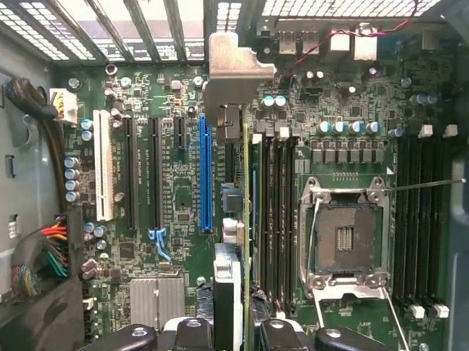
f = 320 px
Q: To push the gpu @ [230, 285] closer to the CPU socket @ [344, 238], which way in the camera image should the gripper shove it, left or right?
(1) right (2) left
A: (1) right
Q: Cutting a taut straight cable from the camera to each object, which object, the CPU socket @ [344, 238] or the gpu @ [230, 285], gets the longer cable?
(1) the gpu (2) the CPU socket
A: (2) the CPU socket
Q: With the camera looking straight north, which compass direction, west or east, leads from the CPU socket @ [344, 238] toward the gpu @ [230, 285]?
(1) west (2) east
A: (1) west
